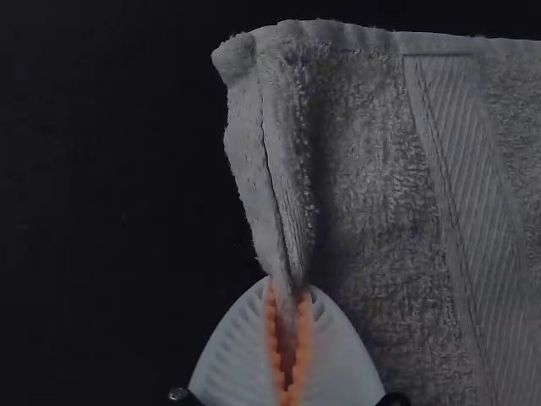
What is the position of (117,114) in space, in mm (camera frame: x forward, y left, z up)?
(146, 59, 33)

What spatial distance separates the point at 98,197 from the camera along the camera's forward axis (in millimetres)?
138

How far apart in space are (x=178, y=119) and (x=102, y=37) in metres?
0.051

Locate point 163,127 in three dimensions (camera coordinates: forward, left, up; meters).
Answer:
(0.147, 0.042, 0.028)

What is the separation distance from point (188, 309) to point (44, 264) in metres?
0.050

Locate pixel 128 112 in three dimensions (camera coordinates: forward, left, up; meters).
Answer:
(0.147, 0.055, 0.033)

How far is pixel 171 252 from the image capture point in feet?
0.449

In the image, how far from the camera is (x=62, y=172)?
13.8 centimetres

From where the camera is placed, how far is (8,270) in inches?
4.97

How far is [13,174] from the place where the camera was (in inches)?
5.33

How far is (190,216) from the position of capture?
0.141 m

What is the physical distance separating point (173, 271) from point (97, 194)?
3.6 cm

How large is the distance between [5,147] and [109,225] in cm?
5.5

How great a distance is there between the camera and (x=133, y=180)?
0.462 ft

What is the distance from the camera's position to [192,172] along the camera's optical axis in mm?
145

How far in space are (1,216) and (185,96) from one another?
0.079 m

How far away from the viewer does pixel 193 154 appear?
0.147m

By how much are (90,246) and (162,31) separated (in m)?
0.083
